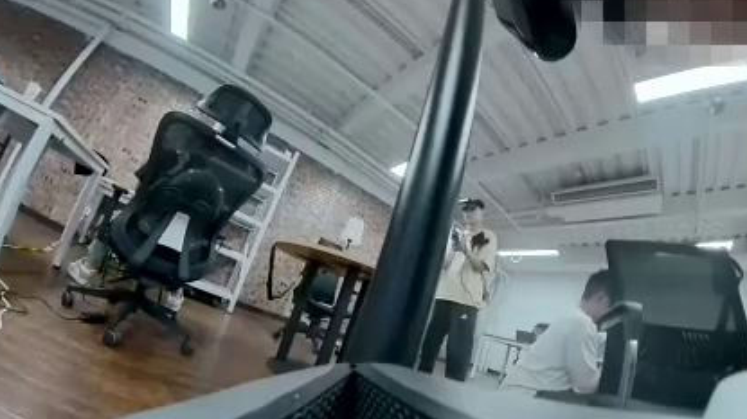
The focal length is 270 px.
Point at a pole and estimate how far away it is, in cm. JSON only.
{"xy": [396, 310], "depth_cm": 18.9}
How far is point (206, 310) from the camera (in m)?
2.33
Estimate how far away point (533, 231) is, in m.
4.18
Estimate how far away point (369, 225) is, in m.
4.41
